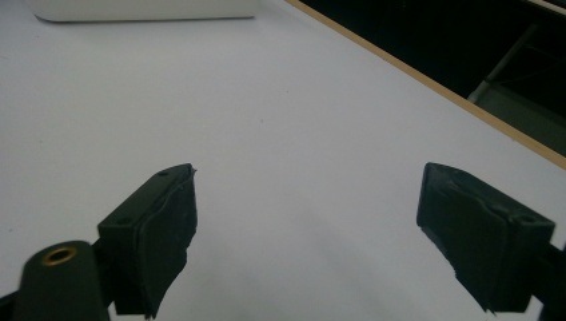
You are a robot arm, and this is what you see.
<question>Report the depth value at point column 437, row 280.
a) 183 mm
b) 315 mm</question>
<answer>a</answer>
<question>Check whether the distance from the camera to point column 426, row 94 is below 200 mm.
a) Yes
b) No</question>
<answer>b</answer>
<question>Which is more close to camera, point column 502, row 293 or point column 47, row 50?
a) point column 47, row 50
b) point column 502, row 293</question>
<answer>b</answer>
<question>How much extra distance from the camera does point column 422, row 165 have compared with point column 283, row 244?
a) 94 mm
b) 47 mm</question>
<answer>a</answer>
